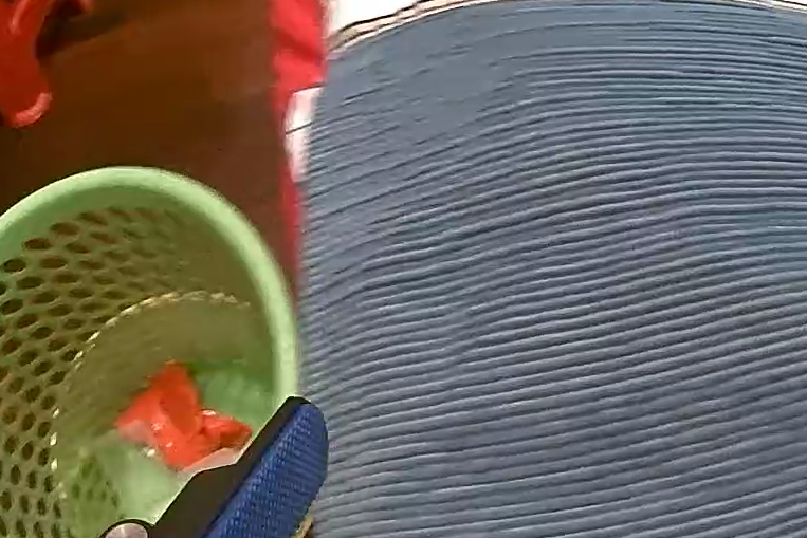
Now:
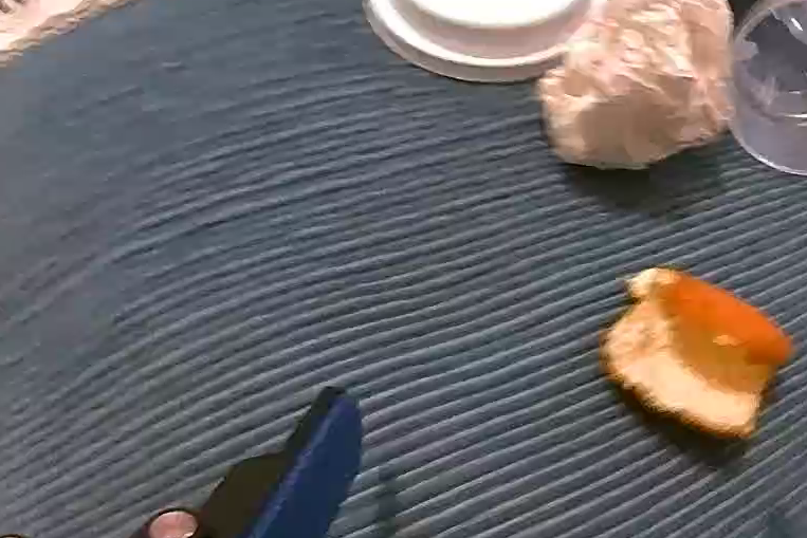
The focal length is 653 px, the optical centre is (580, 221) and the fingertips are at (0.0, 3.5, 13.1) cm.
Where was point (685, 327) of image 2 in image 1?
out of view
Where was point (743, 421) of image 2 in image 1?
out of view
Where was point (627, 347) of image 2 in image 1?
out of view
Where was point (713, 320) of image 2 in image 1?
out of view
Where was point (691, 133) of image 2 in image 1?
out of view
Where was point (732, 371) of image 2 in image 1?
out of view
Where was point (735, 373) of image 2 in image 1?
out of view
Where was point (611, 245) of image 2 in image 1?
out of view
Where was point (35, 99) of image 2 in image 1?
[550, 49]
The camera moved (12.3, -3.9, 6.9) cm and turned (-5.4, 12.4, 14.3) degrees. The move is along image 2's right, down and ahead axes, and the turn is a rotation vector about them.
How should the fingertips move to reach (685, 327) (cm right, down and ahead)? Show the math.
Match in image 1: out of view, so can't triangulate
Depth ≈ 15.7 cm
Right of the camera = (x - centre x) · depth / focal length = (685 - 580) · 15.7 / 653 = 2.5 cm
Down from the camera = (y - centre y) · depth / focal length = (327 - 221) · 15.7 / 653 = 2.5 cm
Offset = (right, down, depth) - fingertips = (2.5, 2.5, 15.7) - (0.0, 3.5, 13.1) = (2.5, -1.0, 2.6) cm
Would the fingertips close on that exact spot? no
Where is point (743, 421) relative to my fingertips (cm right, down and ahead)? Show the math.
Match in image 1: out of view, so can't triangulate
Depth ≈ 14.8 cm
Right of the camera ≈ 3.9 cm
Down from the camera ≈ 4.8 cm
Offset = (right, down, depth) - fingertips = (3.9, 4.8, 14.8) - (0.0, 3.5, 13.1) = (3.9, 1.3, 1.7) cm
Would the fingertips close on that exact spot? maybe
